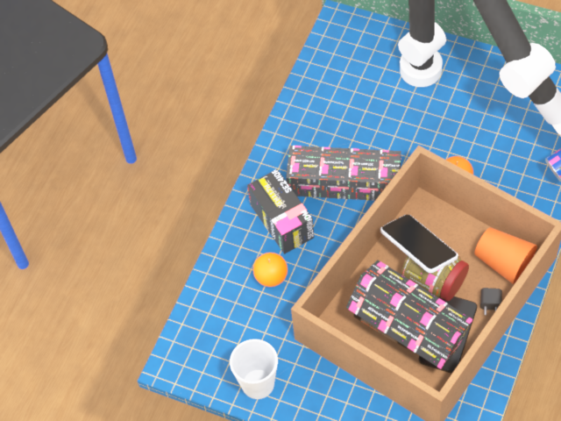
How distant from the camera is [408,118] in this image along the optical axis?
256.5 centimetres

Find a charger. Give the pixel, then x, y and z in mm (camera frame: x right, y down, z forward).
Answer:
(490, 299), at (371, 157, 2321)

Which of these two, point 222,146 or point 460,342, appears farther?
point 222,146

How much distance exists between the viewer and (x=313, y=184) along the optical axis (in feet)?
8.027

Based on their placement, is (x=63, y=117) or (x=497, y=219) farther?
(x=63, y=117)

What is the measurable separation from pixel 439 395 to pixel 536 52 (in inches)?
23.09

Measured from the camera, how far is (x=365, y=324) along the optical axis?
2339mm

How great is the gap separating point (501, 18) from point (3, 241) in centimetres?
150.5

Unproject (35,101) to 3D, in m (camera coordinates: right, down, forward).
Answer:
(-0.527, -0.235, 2.825)

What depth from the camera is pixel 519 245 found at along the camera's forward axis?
231.5cm

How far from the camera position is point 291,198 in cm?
240.1

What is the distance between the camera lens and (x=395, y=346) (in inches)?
91.07

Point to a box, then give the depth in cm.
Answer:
(408, 313), 219.7 cm

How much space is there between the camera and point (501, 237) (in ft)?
7.648

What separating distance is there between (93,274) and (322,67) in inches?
33.05

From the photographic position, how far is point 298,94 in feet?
8.568

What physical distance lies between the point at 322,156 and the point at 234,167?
0.826 meters

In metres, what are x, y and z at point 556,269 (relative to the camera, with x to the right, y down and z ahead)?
(0.641, 0.138, 3.056)
